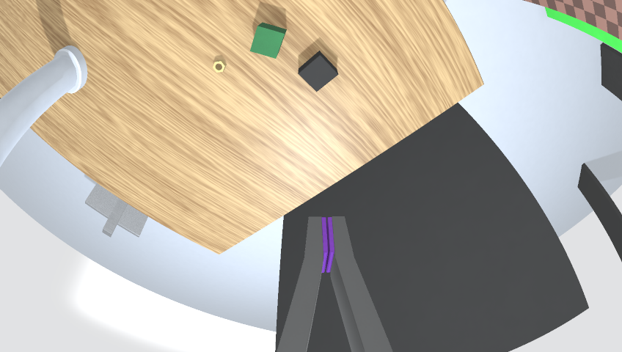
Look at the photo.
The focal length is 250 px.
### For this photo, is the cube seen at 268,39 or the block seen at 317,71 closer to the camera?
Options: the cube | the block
the cube

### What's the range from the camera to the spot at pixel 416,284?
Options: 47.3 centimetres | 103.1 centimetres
47.3 centimetres

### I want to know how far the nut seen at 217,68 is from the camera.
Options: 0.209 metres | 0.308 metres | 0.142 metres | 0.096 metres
0.308 metres

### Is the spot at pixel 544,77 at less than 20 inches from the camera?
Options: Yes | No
No

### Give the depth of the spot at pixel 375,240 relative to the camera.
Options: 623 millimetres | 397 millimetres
623 millimetres

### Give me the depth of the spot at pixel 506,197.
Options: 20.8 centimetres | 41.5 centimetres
41.5 centimetres

